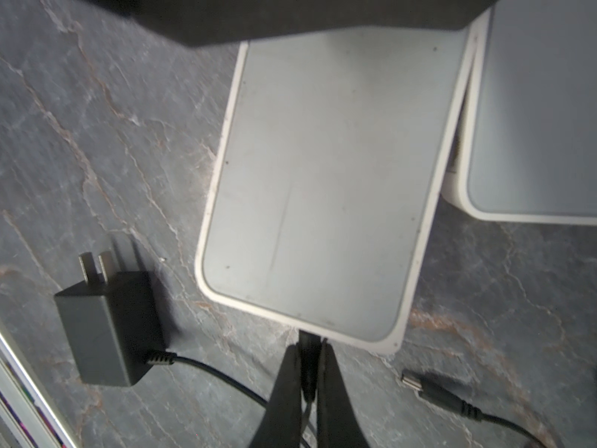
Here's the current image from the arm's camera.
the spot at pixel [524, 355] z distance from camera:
0.112 metres.
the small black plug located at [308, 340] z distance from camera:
0.086 metres.
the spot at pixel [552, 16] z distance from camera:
0.068 metres.
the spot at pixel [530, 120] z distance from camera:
0.075 metres.
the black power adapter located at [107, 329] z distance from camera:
0.128 metres.
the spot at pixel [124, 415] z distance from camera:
0.182 metres.
